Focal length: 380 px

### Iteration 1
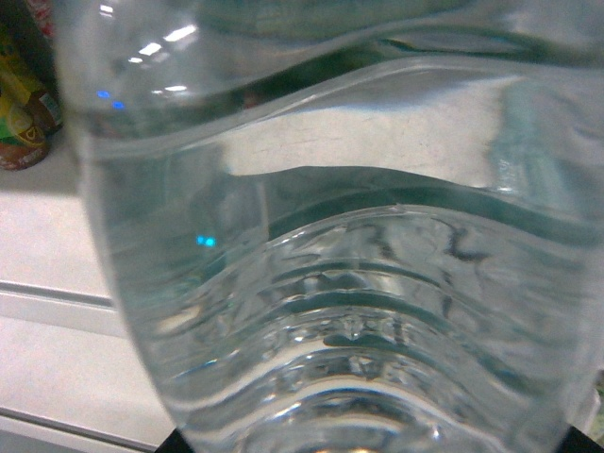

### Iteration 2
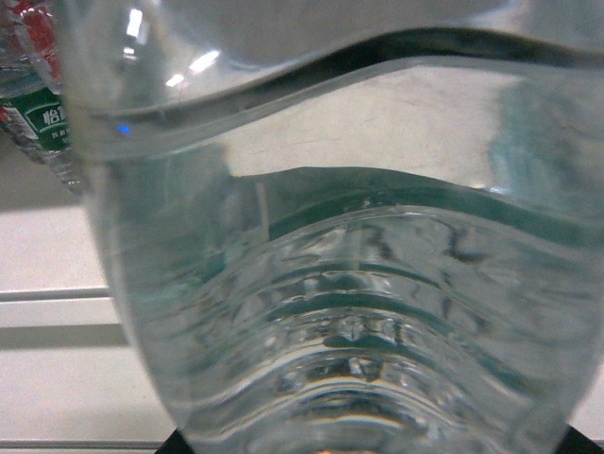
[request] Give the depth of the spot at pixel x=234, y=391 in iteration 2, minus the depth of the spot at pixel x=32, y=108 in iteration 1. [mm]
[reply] -363 mm.
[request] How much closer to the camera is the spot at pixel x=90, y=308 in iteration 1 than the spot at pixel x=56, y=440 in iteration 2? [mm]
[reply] 209 mm.
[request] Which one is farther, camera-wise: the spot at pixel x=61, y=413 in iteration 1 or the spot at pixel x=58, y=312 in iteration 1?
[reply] The spot at pixel x=61, y=413 in iteration 1.
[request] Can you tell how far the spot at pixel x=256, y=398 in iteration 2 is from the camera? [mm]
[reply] 69 mm.
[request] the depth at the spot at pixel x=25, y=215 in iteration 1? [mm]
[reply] 376 mm.
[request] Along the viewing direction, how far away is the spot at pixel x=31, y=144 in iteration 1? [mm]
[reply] 424 mm.
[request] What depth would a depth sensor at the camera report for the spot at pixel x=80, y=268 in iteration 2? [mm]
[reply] 337 mm.
